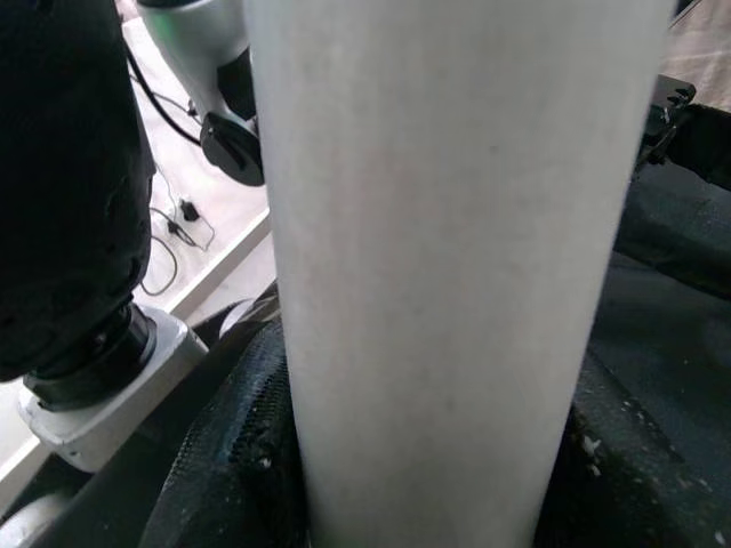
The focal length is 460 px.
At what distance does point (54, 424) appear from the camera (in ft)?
0.97

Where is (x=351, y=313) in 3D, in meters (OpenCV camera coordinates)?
(-0.002, 0.005, 0.051)

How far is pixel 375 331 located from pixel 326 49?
0.03 m

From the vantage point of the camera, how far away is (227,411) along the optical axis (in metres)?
0.06

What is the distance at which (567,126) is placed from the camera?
46 mm

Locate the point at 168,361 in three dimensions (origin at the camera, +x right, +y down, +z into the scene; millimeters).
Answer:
(-139, 65, 327)

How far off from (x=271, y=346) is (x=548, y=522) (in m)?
0.05

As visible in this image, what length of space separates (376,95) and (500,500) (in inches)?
1.95

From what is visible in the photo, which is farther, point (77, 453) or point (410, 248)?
point (77, 453)

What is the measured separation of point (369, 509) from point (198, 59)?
27.1 centimetres

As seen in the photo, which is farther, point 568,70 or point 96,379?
point 96,379

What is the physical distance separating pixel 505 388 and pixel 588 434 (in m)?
0.02

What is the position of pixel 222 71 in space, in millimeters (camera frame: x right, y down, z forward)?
(-84, -116, 270)

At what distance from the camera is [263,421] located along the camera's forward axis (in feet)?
0.20

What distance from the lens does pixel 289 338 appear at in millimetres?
57

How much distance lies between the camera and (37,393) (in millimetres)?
297

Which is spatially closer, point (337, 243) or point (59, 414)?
point (337, 243)

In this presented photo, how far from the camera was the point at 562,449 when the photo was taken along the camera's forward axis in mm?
61

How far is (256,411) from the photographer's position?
6.2 cm

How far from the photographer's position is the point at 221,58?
268mm
